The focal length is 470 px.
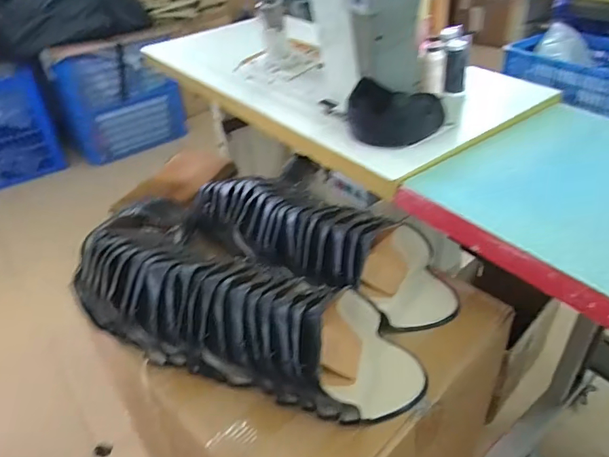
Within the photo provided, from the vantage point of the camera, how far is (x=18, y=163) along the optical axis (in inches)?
92.60

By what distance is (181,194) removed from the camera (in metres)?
1.349

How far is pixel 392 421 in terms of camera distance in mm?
637

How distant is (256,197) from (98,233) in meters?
0.284

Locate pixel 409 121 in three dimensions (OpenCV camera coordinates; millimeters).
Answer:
(210, -213, 941)

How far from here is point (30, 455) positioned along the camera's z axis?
4.115 feet

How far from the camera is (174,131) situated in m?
2.709

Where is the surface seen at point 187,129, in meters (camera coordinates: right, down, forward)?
(-0.696, -0.590, 2.847)

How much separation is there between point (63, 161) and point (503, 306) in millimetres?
2315

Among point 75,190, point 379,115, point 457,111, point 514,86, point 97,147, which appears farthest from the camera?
point 97,147

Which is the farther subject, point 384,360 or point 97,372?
point 97,372

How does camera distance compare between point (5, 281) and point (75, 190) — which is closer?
point (5, 281)

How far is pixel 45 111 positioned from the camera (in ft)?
7.600

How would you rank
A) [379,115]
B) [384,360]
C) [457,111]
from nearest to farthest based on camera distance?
[384,360], [379,115], [457,111]

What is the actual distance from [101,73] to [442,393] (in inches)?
88.60

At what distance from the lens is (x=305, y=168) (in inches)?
50.22

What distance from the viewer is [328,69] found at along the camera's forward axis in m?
1.077

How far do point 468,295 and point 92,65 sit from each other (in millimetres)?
2146

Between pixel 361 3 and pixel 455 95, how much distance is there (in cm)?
36.6

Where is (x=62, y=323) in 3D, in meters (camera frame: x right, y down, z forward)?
(-0.768, 0.302, 1.534)

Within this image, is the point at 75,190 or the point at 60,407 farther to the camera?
the point at 75,190

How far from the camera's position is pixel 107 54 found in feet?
7.463

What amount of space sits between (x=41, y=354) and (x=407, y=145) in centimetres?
126.7
